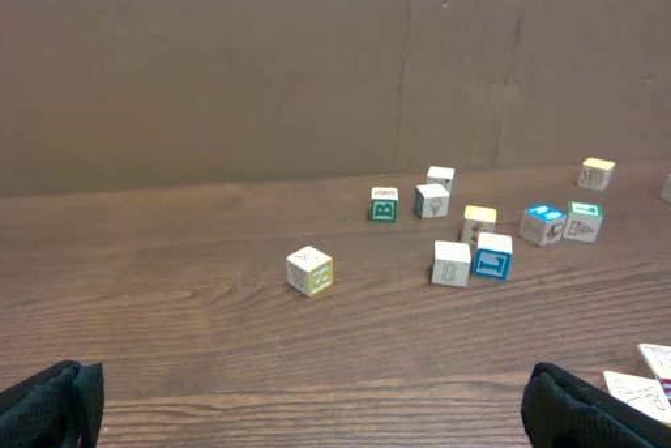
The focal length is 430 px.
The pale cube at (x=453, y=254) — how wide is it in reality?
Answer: It measures about 3.0 centimeters.
